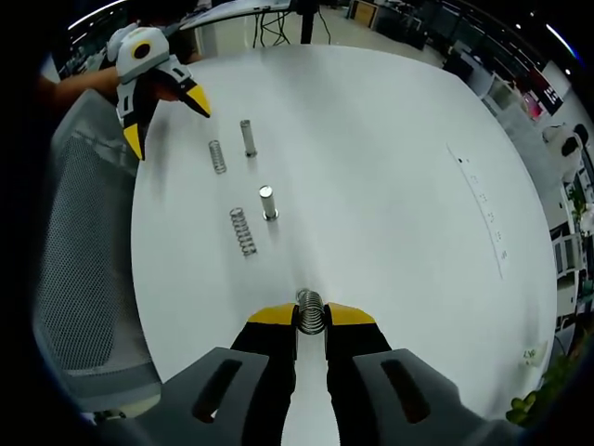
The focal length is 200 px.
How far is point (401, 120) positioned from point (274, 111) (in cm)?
23.7

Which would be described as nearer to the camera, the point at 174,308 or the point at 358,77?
the point at 174,308

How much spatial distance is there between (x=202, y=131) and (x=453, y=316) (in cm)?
46.5

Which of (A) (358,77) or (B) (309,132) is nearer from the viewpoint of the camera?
(B) (309,132)

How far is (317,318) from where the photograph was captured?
0.105 m

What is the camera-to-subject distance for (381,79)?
0.367m

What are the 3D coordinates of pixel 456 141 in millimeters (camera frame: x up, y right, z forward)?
(175, 339, 317)

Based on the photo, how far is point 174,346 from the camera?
155 millimetres

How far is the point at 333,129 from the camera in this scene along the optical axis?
27.8 cm

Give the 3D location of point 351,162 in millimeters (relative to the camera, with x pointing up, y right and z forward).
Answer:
(80, 64, 257)

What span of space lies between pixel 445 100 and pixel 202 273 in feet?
2.272

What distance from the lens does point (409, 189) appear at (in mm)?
251

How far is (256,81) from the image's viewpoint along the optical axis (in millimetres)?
319

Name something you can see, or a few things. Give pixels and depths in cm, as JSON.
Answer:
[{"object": "thin coiled steel spring", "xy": [311, 311], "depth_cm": 11.1}]

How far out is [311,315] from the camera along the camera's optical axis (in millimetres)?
108

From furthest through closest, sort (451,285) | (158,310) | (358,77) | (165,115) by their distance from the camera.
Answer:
(358,77)
(165,115)
(451,285)
(158,310)

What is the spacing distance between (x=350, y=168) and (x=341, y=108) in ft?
0.443

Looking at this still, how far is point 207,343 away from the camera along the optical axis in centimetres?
16.3
